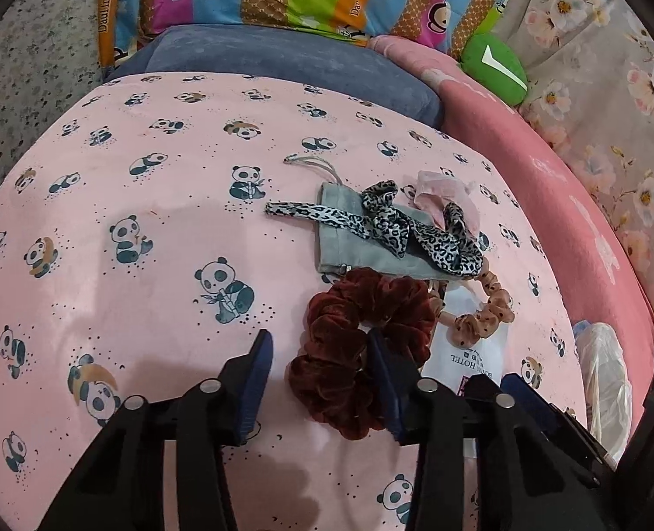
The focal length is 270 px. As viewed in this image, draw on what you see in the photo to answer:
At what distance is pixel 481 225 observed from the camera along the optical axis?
24.9 cm

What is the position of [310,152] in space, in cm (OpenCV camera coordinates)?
(-1.4, -9.7, 21.8)

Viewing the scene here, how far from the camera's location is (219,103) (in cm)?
23.2

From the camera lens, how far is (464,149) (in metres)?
0.369

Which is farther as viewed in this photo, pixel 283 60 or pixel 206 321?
pixel 283 60

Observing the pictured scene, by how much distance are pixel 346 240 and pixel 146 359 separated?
0.426ft

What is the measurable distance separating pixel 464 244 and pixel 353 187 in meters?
0.097

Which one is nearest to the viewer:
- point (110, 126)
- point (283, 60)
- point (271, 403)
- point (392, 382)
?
point (392, 382)

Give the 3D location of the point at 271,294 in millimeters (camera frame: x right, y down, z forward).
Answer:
(-30, 16, 141)

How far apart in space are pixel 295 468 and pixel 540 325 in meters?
0.251

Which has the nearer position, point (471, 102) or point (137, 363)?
point (137, 363)

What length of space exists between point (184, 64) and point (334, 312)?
1.539 ft

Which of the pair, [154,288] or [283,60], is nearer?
[154,288]

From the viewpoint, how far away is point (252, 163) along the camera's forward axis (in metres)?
0.190

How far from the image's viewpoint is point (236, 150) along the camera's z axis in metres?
0.194

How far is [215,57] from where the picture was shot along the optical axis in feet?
1.082

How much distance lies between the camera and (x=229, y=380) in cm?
8.0

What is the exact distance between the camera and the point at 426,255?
0.542 feet

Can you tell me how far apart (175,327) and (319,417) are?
8.1cm

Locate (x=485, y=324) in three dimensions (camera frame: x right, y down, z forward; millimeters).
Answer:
(97, 36, 142)

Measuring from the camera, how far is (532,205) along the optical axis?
41.8cm

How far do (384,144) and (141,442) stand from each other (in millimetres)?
302

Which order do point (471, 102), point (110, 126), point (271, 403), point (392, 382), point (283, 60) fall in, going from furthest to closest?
1. point (471, 102)
2. point (283, 60)
3. point (110, 126)
4. point (271, 403)
5. point (392, 382)
